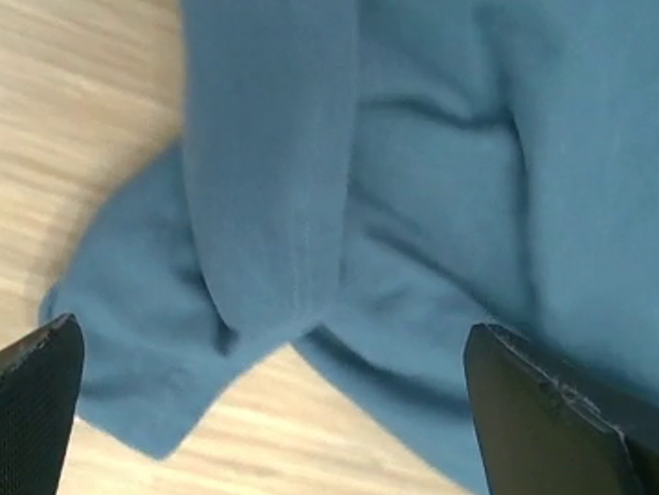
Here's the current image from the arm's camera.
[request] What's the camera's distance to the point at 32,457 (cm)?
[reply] 11.7
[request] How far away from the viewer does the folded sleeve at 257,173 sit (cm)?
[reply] 23.9
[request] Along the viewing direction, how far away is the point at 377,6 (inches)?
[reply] 9.0
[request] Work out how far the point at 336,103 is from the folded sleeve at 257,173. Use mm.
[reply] 35
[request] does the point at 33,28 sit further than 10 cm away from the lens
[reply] Yes.
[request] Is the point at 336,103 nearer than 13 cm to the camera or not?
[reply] No.
